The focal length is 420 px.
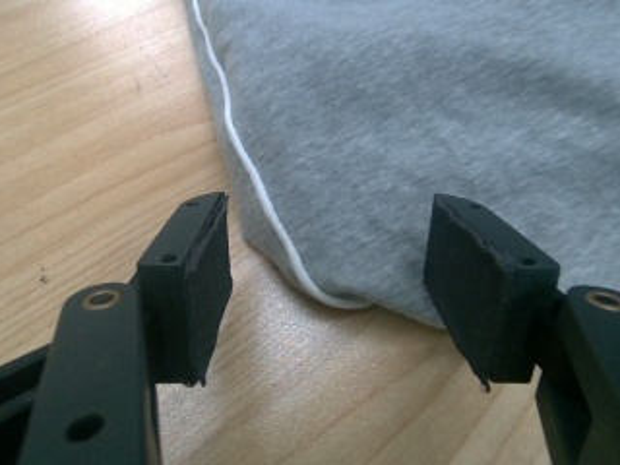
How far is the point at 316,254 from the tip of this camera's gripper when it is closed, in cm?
1.0

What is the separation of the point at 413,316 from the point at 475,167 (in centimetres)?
4.8

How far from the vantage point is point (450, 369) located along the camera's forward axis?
116mm

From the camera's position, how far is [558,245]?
0.112 m

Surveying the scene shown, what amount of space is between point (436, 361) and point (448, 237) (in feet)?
0.135

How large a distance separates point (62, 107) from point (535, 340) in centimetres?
17.0

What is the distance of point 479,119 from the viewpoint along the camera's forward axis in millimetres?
131

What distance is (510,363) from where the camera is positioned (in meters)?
0.080

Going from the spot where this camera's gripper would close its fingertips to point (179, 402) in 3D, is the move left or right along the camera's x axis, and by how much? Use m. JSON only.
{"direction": "left", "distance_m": 0.037}

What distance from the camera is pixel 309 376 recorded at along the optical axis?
114 mm

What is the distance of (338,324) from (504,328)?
5.1 centimetres

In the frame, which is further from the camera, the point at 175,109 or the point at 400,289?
the point at 175,109

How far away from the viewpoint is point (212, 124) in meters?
0.153

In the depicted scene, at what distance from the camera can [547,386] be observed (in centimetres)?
7.4

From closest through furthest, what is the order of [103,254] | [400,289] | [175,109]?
[400,289] → [103,254] → [175,109]

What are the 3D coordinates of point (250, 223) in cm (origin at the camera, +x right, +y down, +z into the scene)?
(-1.7, -0.2, 11.8)

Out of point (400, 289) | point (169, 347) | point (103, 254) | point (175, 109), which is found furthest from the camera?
point (175, 109)

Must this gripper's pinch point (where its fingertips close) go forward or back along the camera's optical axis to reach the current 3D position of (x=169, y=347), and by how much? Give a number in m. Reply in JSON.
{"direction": "back", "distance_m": 0.032}

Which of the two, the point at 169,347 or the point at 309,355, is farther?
the point at 309,355

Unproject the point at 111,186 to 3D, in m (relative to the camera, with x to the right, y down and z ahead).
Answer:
(-0.067, -0.015, 0.141)

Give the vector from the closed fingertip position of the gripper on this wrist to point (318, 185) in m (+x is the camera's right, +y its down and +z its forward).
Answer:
(0.000, -0.009, 0.009)

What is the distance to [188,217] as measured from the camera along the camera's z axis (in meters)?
0.090

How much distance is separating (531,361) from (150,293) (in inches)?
2.82

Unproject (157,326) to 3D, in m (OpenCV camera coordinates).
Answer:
(-0.027, 0.017, 0.075)

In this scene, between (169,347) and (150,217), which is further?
(150,217)

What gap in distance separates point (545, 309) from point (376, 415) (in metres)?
0.054

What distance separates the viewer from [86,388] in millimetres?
53
